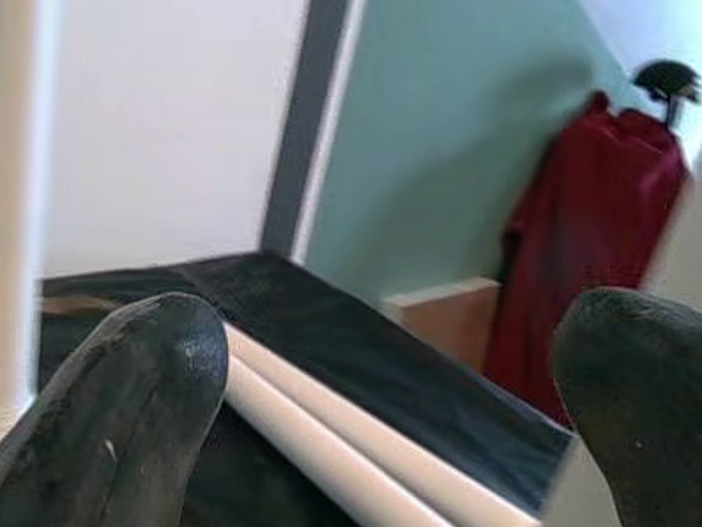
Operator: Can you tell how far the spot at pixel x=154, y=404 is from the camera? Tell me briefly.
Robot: Close to 2.9 in.
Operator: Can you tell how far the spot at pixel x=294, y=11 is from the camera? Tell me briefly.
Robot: Close to 30.2 in.
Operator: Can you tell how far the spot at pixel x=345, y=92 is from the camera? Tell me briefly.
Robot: Close to 34.0 in.
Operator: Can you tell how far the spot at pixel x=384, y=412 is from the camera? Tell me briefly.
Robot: Close to 23.9 in.
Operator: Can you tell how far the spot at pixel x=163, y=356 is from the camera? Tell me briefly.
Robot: Close to 3.1 in.
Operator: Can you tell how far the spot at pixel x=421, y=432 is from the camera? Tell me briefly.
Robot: Close to 23.0 in.
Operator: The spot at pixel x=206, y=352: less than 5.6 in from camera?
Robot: Yes
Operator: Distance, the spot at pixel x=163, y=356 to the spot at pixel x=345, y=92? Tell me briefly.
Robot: Roughly 32.0 in.
